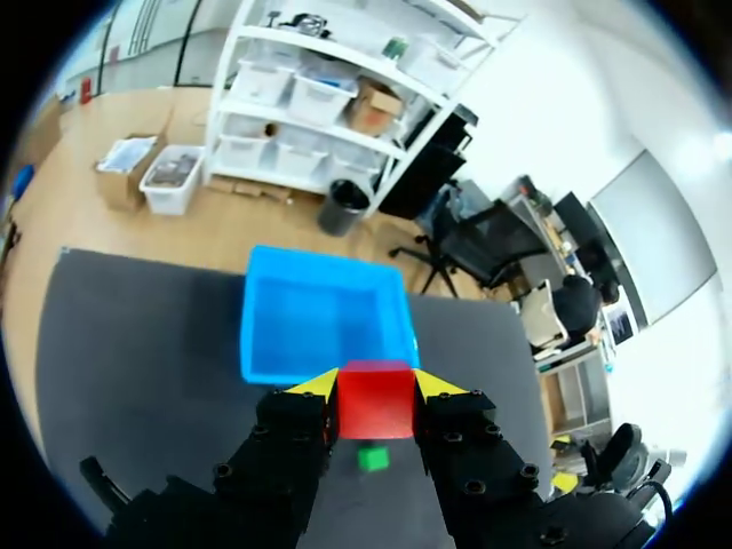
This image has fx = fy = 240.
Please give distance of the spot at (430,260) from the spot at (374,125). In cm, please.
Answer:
I get 93.4 cm.
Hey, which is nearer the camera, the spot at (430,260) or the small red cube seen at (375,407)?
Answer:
It's the small red cube seen at (375,407).
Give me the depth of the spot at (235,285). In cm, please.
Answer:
31.2 cm or so.
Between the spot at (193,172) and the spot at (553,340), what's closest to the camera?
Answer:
The spot at (193,172).
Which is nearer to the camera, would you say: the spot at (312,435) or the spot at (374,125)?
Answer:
Going with the spot at (312,435).
